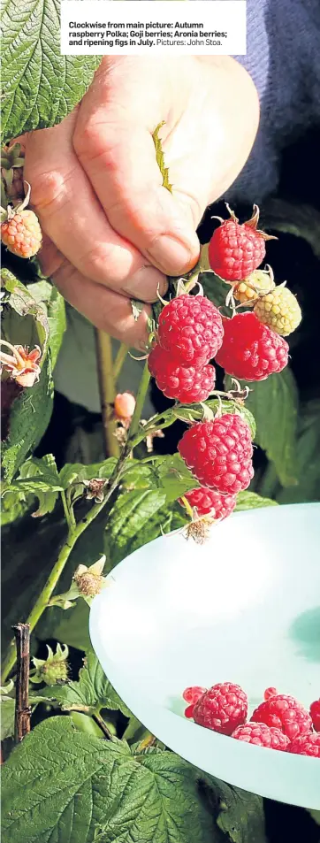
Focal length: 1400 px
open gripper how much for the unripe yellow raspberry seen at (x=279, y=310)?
0.015 m
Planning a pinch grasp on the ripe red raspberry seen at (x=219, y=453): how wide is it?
0.022 m
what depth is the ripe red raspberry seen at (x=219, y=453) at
0.450 m
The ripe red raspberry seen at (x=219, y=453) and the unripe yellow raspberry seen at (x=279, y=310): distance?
0.054 m
